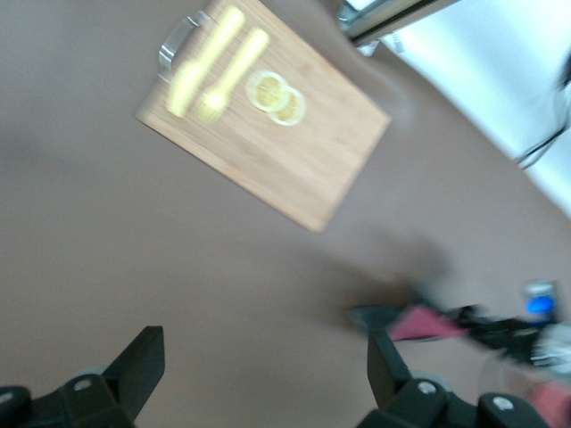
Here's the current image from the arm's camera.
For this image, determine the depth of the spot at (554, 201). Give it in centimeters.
81.6 cm.

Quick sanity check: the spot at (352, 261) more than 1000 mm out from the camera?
No.

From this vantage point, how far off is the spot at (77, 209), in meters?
0.480 m.

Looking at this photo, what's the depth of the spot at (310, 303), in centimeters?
63.8 cm.

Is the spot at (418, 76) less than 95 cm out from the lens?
Yes.

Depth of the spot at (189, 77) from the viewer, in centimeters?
48.4 cm.

